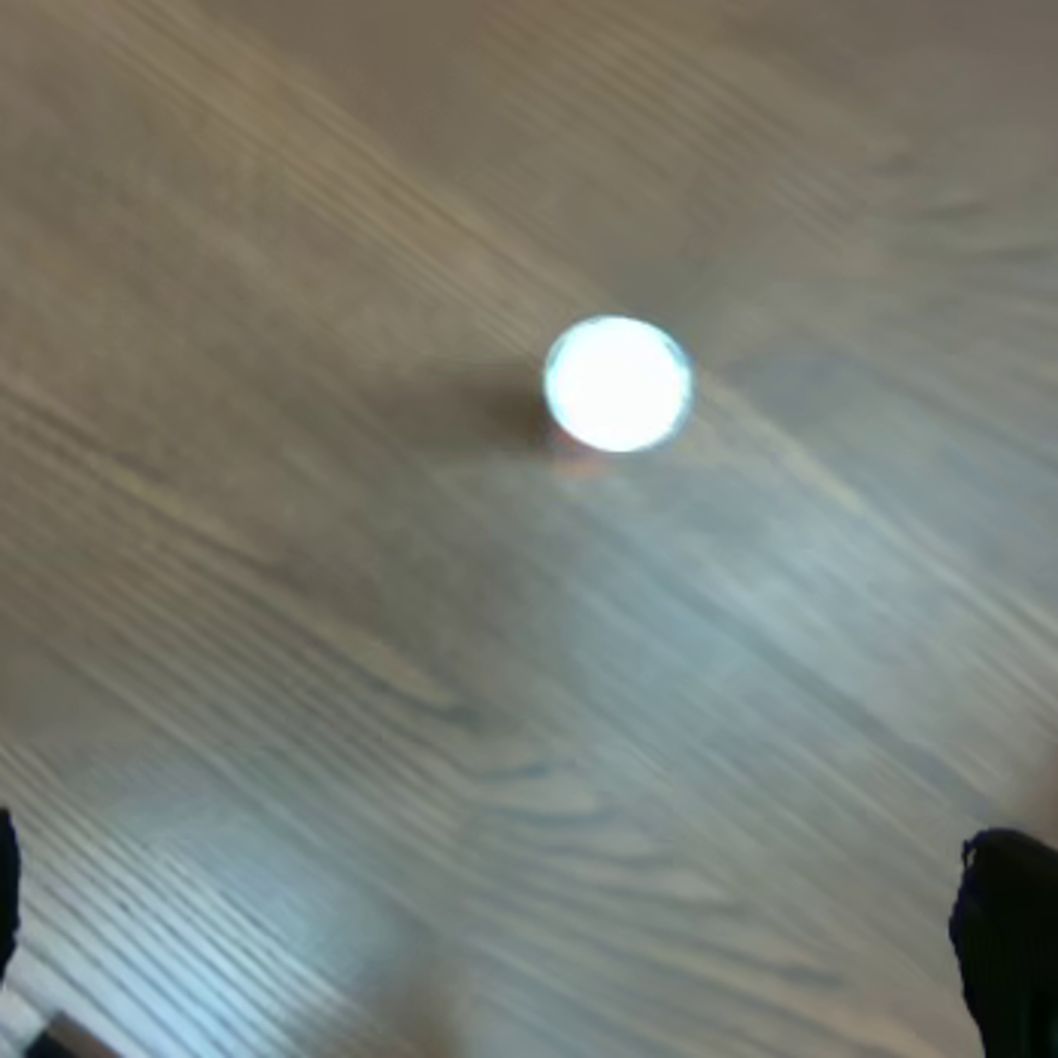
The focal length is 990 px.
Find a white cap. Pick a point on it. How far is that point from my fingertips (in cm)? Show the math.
Where the fingertips would meet: at (474, 863), depth: about 9.5 cm
White cap: at (616, 362), depth: about 25.6 cm
Ahead = object depth - fingertip depth = 25.6 - 9.5 = 16.1 cm
Right of the fingertips: about 3.5 cm
Down from the fingertips: about -7.3 cm
Distance = sqrt(ahead^2 + right^2 + down^2) = sqrt(16.1^2 + 3.5^2 + (-7.3)^2) = 18.0 cm
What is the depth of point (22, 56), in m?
0.399
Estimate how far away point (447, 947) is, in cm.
38.6
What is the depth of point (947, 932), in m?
0.384
